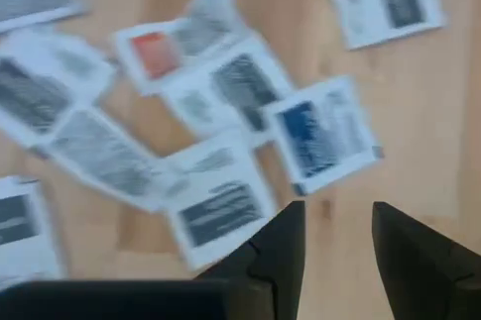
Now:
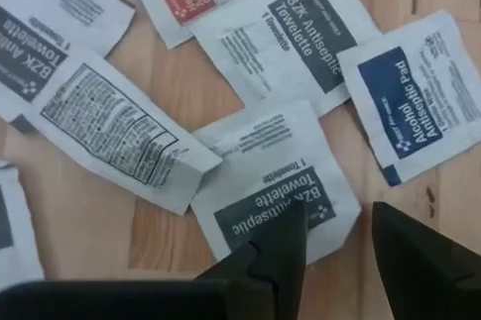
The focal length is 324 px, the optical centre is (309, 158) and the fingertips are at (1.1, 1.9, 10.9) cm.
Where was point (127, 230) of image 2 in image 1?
[116, 224]
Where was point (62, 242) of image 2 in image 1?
[73, 232]
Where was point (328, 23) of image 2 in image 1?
[258, 84]
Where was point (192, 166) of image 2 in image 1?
[162, 183]
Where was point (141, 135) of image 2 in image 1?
[125, 161]
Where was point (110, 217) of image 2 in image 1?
[104, 216]
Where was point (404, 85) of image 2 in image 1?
[308, 127]
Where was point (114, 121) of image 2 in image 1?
[106, 151]
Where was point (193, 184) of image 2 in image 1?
[163, 194]
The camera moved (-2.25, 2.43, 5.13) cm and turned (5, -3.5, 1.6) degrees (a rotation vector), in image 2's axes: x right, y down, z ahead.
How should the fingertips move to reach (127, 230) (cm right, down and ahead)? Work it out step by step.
In image 1: (116, 224)
Lens distortion: small
Without the rotation = (116, 224) rotated by (-5, 3.5, -1.6) degrees = (140, 256)
Shift in y = 256 - 230 = 26 px
Pixels from centre = 256 - 158 = 98 px
Depth = (focal length * move down - pixels from centre * move ahead) / shift = (324 * 2.43 - 98 * 5.13) / 26 = (787.32 - 502.74) / 26 = 284.58 / 26 = 10.9 cm
Right of the camera = (x - centre x) * depth / focal length = (127 - 309) * 10.9 / 324 = -6.1 cm
Down from the camera = (y - centre y) * depth / focal length = (230 - 158) * 10.9 / 324 = 2.4 cm
Offset = (right, down, depth) - fingertips = (-6.1, 2.4, 10.9) - (1.1, 1.9, 10.9) = (-7.2, 0.5, 0.0) cm
Between the fingers? no
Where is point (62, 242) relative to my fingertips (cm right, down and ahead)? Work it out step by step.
In image 1: (73, 232)
Lens distortion: small
Without the rotation = (73, 232) rotated by (-5, 3.5, -1.6) degrees = (99, 265)
Shift in x = 99 - 62 = 37 px
Pixels from centre = 99 - 309 = -210 px
Depth = (focal length * move right - pixels from centre * move ahead) / shift = (324 * (-2.25) - (-210) * 5.13) / 37 = (-729 - (-1077.3)) / 37 = 348.3 / 37 = 9.4 cm
Right of the camera = (x - centre x) * depth / focal length = (62 - 309) * 9.4 / 324 = -7.2 cm
Down from the camera = (y - centre y) * depth / focal length = (242 - 158) * 9.4 / 324 = 2.4 cm
Offset = (right, down, depth) - fingertips = (-7.2, 2.4, 9.4) - (1.1, 1.9, 10.9) = (-8.3, 0.5, -1.5) cm
Between the fingers? no
